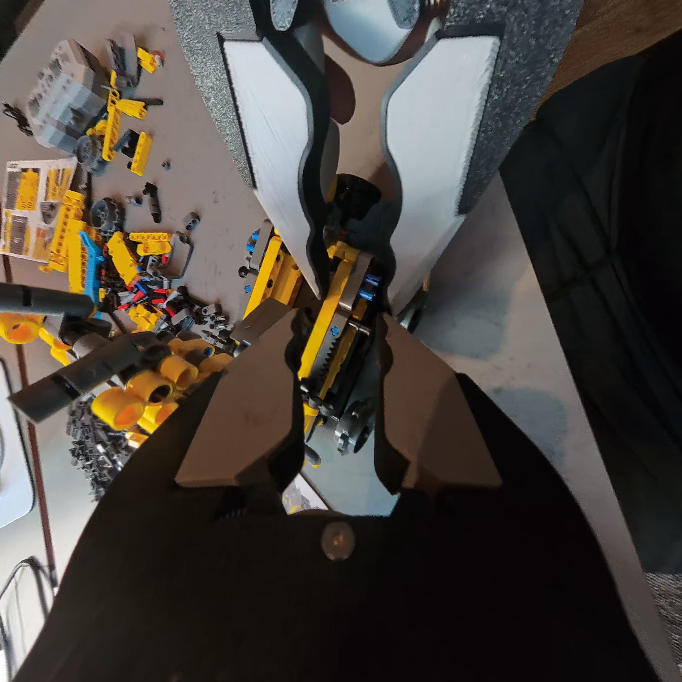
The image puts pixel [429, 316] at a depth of 7.4 inches.
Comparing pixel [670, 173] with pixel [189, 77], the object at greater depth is pixel [189, 77].
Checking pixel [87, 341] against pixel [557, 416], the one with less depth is pixel [87, 341].
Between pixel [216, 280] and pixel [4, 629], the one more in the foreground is pixel [216, 280].
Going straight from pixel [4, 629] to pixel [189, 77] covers 29.9 inches.
